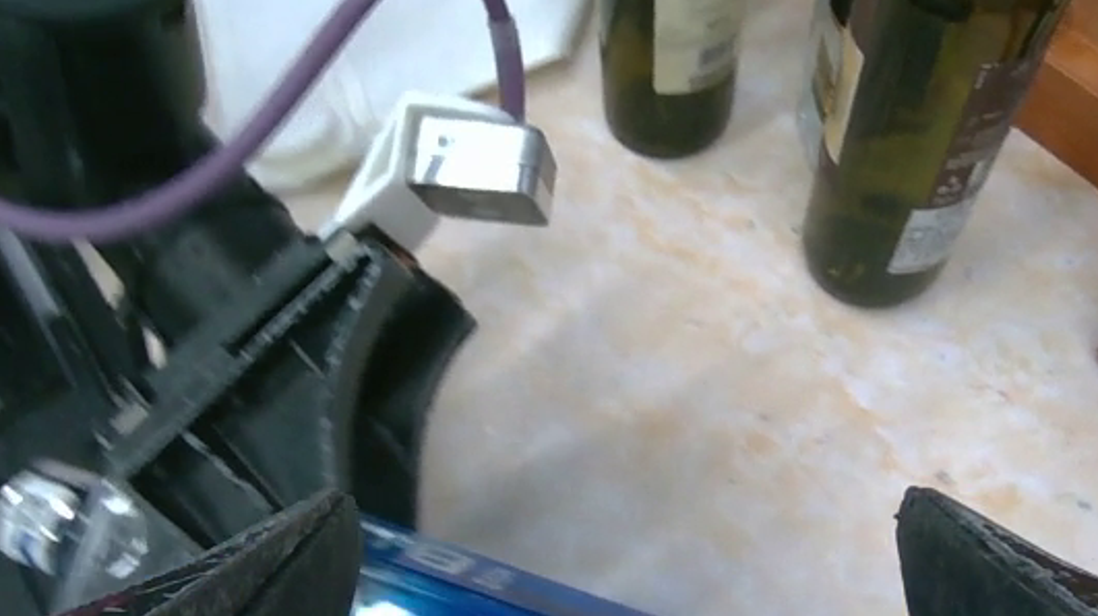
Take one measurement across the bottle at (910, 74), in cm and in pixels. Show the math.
Physical size ≈ 6.8 cm
Edge pixels: (843, 52), (1015, 110)
Apparent size = √((1015 − 843)² + (110 − 52)²) = 182 px
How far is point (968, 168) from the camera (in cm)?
36.0
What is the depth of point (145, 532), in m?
0.252
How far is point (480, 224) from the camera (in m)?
0.478
